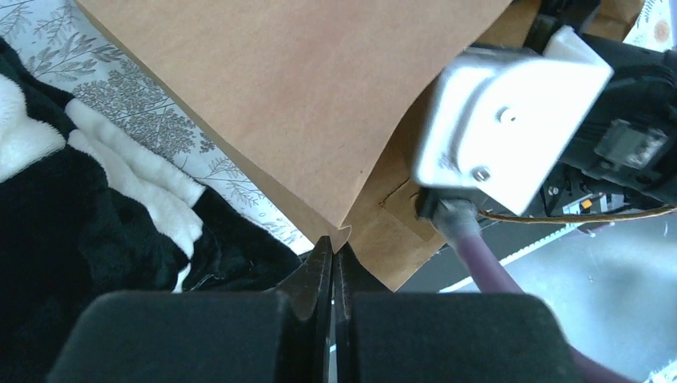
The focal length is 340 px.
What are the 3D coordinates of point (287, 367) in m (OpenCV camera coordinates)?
(-0.006, 0.021, 0.041)

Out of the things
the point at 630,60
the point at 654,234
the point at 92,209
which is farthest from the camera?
the point at 654,234

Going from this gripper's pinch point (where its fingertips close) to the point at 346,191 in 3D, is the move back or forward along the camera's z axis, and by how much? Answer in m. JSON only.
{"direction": "back", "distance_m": 0.051}

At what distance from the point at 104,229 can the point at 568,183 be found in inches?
23.25

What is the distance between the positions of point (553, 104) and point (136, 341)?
109 millimetres

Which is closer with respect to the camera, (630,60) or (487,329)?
(487,329)

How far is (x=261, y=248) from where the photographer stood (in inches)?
15.23

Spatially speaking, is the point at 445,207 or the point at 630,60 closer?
the point at 445,207

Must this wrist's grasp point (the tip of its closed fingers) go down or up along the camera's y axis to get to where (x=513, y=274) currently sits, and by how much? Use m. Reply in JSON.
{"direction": "down", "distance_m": 0.104}

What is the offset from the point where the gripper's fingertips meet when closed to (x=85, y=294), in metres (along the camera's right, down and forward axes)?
(-0.165, 0.047, 0.074)

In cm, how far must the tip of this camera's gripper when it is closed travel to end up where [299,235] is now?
27.1

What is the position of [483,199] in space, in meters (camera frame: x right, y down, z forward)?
(0.049, 0.002, 0.117)

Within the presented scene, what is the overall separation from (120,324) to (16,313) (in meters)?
0.234

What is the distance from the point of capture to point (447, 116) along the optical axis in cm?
9.6

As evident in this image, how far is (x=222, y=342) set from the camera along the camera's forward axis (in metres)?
0.031

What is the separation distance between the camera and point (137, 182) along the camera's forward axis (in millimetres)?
297

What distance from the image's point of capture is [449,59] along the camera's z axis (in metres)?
0.094

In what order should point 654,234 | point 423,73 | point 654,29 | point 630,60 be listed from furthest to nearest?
point 654,234
point 654,29
point 630,60
point 423,73

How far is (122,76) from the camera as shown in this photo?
0.338m

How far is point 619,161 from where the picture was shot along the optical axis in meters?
0.141

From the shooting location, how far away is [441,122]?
9.6 centimetres

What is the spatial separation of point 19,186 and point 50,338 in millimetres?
95

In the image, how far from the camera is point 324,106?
10.3cm

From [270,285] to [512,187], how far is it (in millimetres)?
331

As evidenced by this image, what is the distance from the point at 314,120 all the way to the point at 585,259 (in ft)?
2.129

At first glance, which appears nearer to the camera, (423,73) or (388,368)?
(388,368)

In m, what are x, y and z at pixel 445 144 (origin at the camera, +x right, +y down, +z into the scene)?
(0.031, -0.015, 0.100)
